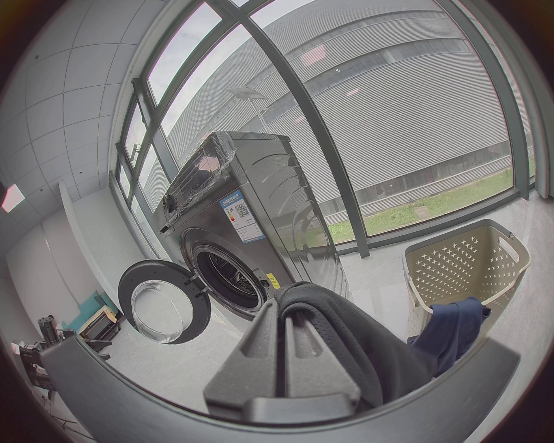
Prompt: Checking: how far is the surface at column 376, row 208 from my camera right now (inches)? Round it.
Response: 36 inches

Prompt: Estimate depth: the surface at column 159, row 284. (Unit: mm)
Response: 504 millimeters

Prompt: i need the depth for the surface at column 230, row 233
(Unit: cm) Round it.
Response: 35 centimeters

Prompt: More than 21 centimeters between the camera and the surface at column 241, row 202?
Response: Yes

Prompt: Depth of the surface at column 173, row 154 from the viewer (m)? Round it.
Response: 1.42 meters

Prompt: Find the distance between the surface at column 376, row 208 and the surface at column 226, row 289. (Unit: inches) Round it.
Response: 41 inches

